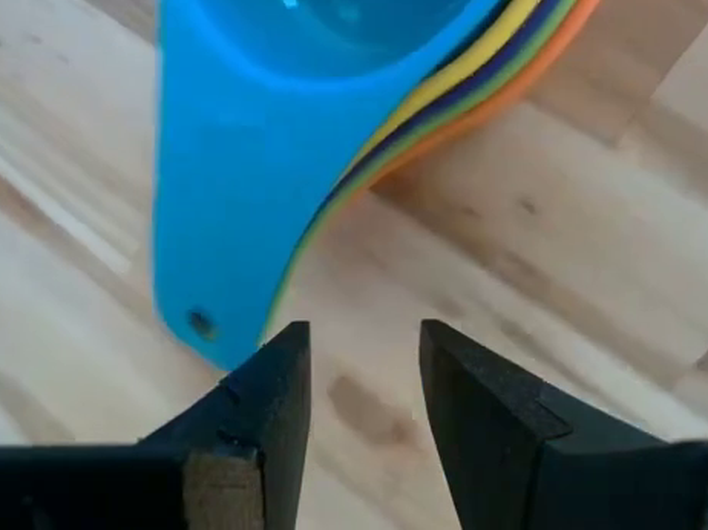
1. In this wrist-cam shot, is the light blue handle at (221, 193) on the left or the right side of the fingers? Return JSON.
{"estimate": "left"}
